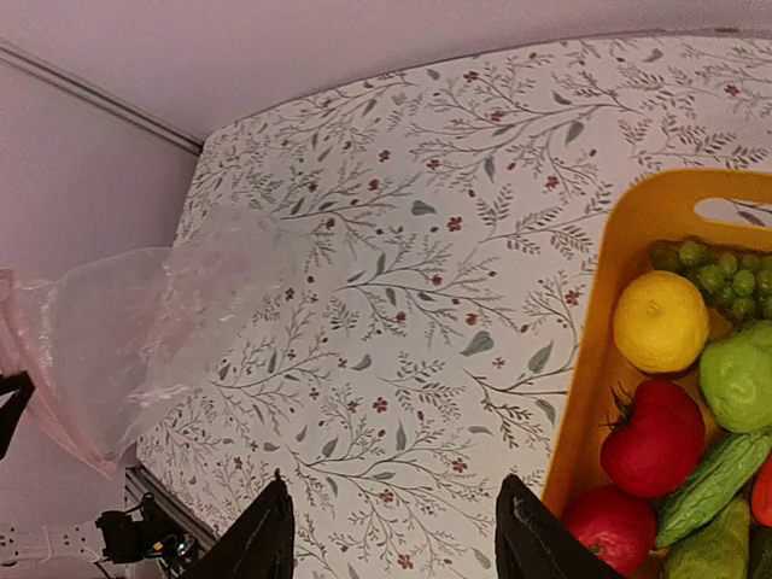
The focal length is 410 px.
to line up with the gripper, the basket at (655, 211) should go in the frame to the left.
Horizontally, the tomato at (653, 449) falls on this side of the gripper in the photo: right
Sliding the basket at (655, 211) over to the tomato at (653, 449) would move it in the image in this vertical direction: down.
